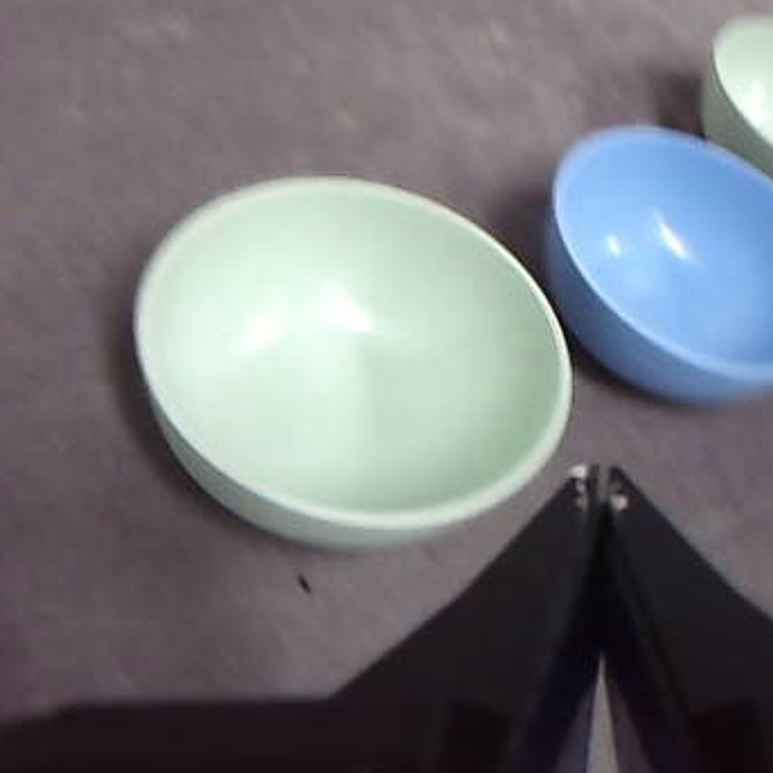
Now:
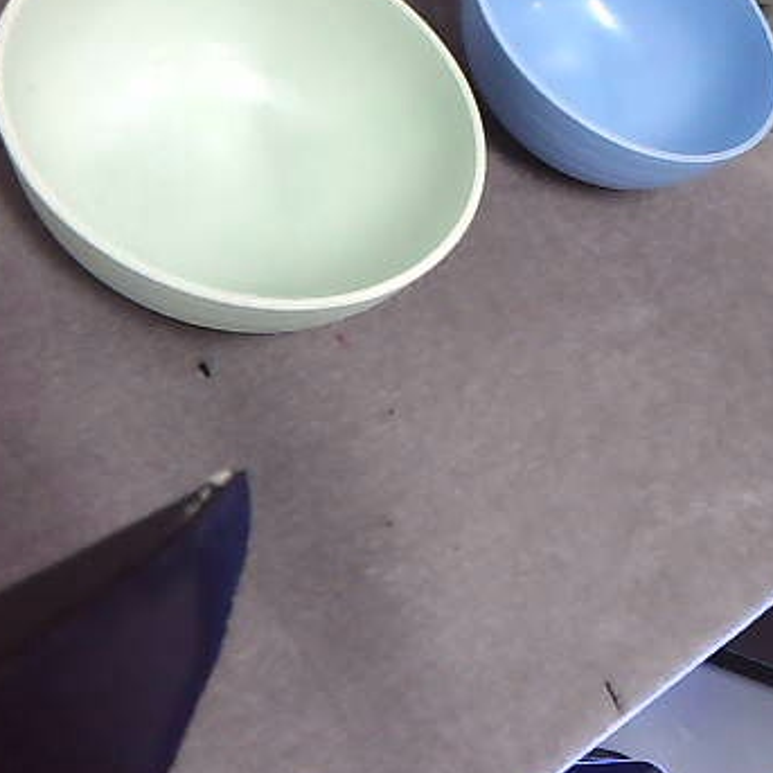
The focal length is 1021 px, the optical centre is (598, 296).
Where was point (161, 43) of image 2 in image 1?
[279, 285]
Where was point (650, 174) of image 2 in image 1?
[723, 390]
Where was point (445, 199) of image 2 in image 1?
[531, 417]
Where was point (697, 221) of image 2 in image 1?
[770, 432]
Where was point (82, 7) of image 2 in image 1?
[216, 258]
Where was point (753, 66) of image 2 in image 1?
out of view
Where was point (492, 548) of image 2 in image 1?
hidden
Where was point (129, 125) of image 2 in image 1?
[249, 358]
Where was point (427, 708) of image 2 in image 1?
out of view
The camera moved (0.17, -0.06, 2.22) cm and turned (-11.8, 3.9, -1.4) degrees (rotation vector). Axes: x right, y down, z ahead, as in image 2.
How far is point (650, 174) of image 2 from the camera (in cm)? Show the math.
Match in image 1: (723, 390)
Lens distortion: small
With the camera's turn undone = (723, 390) rotated by (11.8, -3.9, 1.4) degrees = (653, 181)
Parallax in y = 181 - 174 = 7 px, too small to triangulate
Estimated depth ≈ 38.6 cm
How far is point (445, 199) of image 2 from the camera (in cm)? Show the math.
Match in image 1: (531, 417)
Lens distortion: small
With the camera's turn undone = (531, 417) rotated by (11.8, -3.9, 1.4) degrees = (460, 203)
Parallax in x = 460 - 445 = 15 px
Pixels from centre = 460 - 598 = -138 px
Depth = (focal length × move right - pixels from centre × move ahead) / parallax = (1021 × 0.17 - (-138) × 2.22) / 15 = (173.57 - (-306.36)) / 15 = 479.93 / 15 = 32.0 cm
